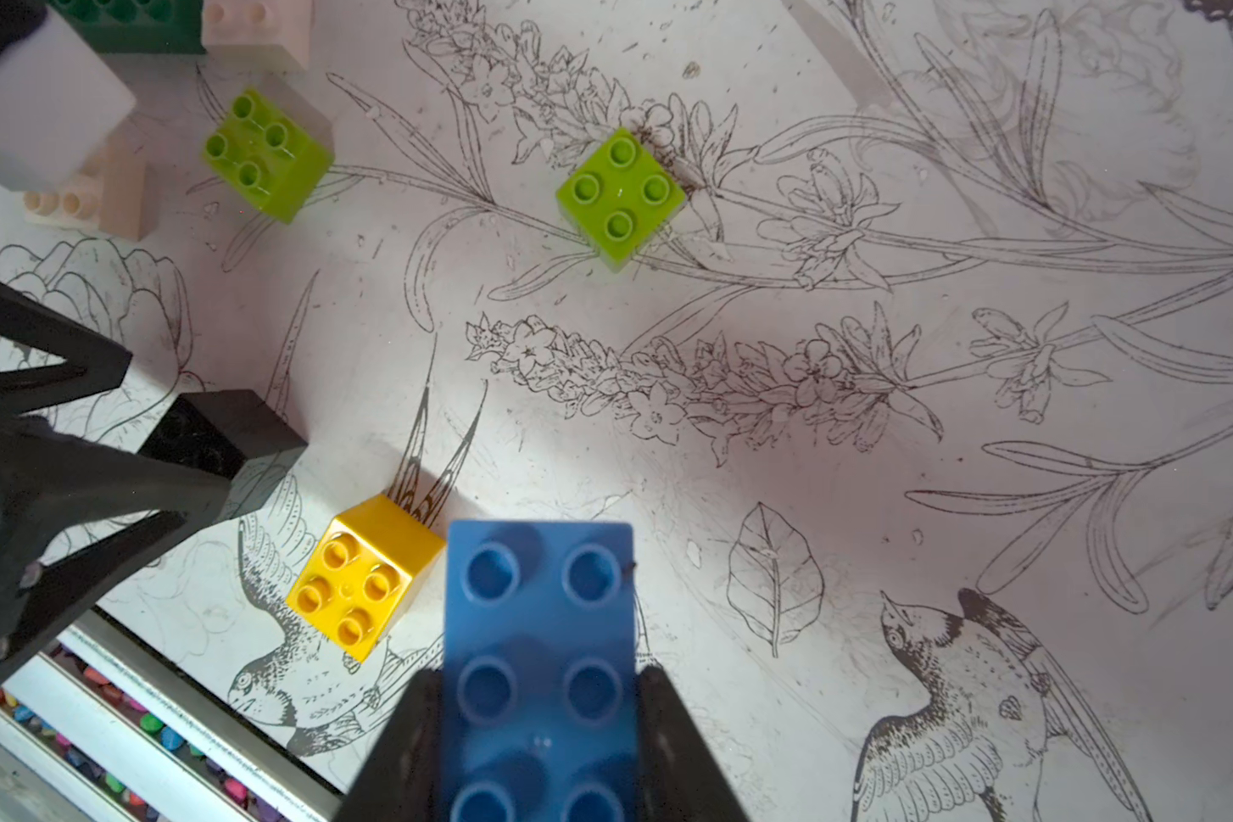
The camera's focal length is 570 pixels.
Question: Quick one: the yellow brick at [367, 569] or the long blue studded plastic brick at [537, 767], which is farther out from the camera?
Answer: yellow brick

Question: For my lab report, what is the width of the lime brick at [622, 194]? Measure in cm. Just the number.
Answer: 3.2

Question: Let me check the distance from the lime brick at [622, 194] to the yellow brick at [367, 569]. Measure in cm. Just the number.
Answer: 14.0

